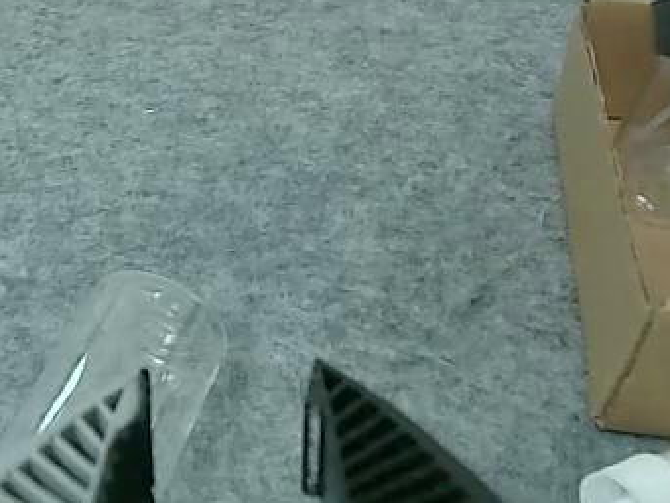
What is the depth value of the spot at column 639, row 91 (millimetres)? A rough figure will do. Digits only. 346
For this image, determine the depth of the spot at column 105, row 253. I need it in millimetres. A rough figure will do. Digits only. 298
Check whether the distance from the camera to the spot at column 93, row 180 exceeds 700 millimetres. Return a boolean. false
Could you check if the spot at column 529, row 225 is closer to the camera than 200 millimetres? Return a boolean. false
